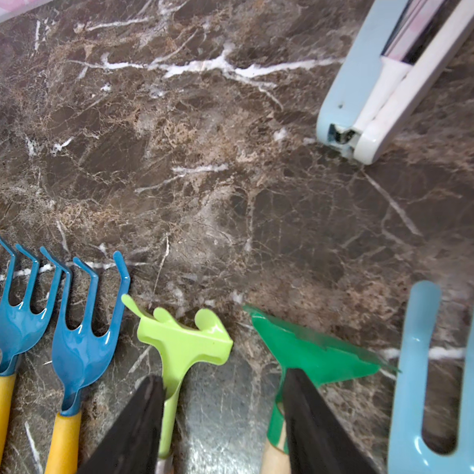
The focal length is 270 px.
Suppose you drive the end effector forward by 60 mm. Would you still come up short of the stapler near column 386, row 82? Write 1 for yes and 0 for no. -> 1
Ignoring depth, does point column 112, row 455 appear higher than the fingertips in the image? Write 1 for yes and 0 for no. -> 0
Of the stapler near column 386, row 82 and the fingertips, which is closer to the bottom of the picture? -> The fingertips
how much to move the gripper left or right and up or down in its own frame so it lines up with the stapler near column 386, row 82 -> Right by 82 mm / up by 94 mm
